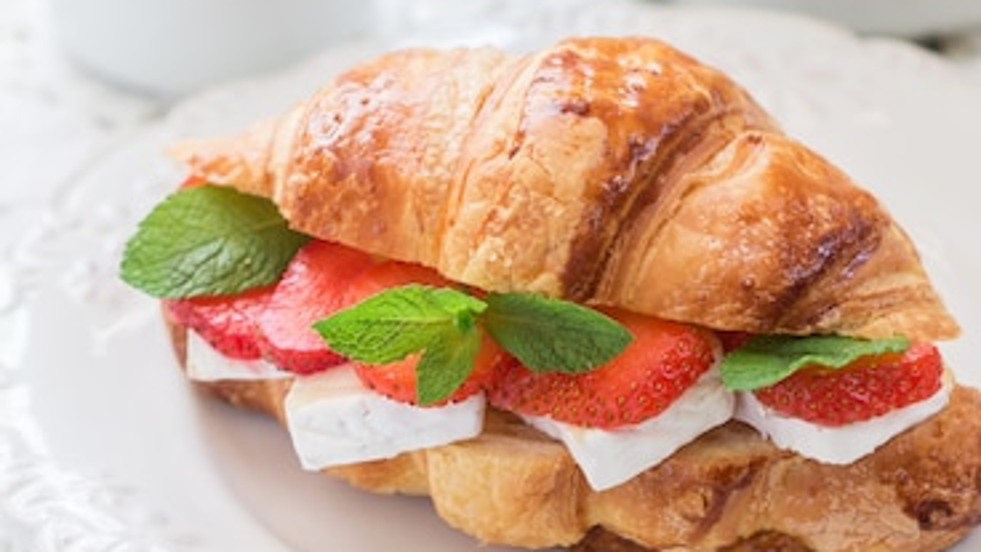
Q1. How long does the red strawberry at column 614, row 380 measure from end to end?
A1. 0.036 meters

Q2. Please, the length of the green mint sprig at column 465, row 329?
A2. 0.050 meters

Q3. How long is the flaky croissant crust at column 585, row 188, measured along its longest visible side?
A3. 0.123 meters

